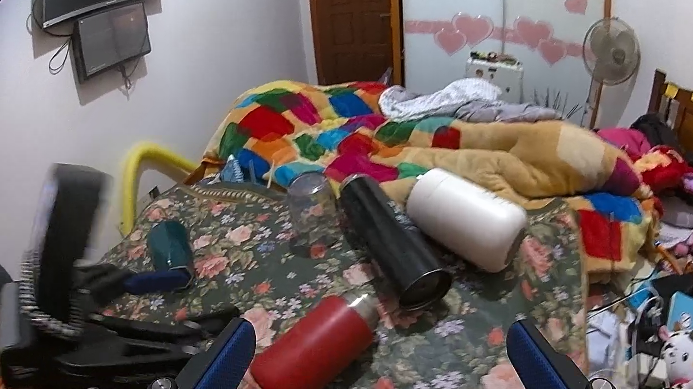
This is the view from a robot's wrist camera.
Operator: Which direction word would guide someone correctly about where the dark green cup is relative to the white flask near (465,218), right or left?
Robot: left
Operator: If the photo is rotated 180 degrees, on which side of the black flask near (393,243) does the dark green cup appear, right or left?
Robot: right
